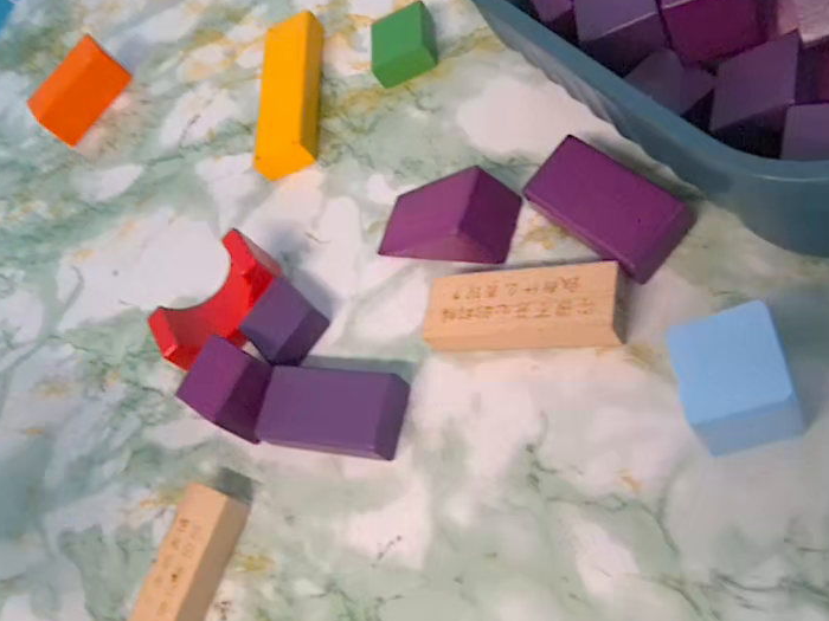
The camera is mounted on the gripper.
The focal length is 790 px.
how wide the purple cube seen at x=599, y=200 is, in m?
roughly 0.029 m
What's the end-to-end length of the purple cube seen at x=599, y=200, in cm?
About 5.8 cm.
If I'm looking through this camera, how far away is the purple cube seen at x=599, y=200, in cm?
About 28.6 cm from the camera.
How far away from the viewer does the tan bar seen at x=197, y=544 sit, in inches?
The tan bar seen at x=197, y=544 sits about 12.1 in away.
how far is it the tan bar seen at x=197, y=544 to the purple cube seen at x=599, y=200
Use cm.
My estimate is 19.5 cm.
